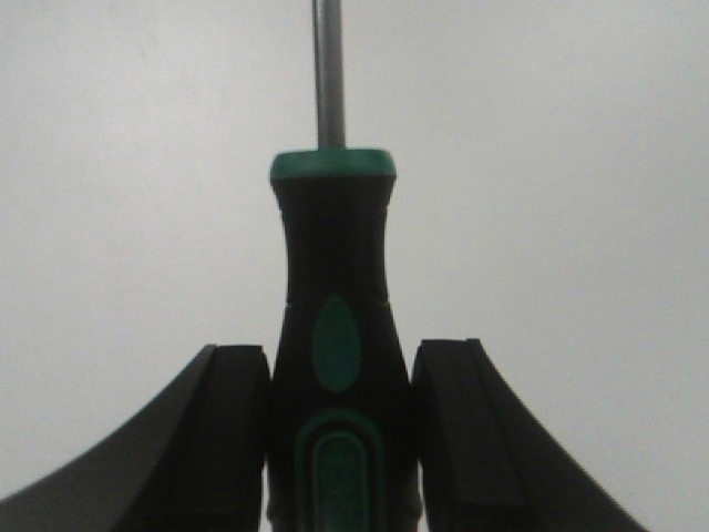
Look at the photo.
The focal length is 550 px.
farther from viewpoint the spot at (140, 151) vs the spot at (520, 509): The spot at (140, 151)
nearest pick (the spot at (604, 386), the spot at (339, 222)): The spot at (339, 222)
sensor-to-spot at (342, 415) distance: 3.8 inches
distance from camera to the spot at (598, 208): 11.5 inches
